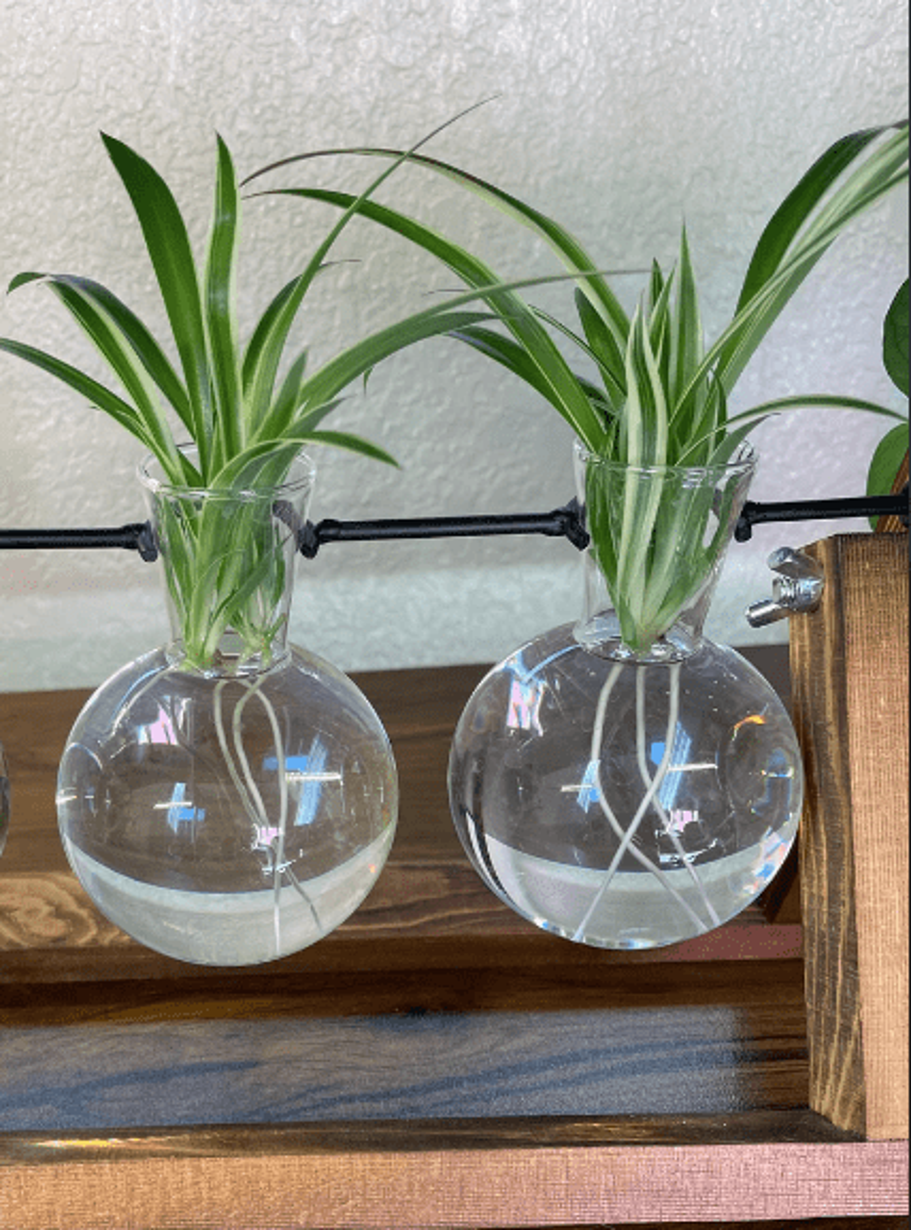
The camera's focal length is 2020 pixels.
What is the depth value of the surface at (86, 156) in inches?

Approx. 23.0 inches.

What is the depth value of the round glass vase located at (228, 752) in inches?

Approx. 17.2 inches.

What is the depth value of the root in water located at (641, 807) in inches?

Approx. 17.5 inches.

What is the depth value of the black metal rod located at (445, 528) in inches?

Approx. 18.6 inches.

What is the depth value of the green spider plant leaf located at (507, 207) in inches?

Approx. 16.6 inches.

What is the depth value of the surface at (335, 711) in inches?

Approx. 17.8 inches.

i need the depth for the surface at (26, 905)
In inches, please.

Approx. 21.1 inches.

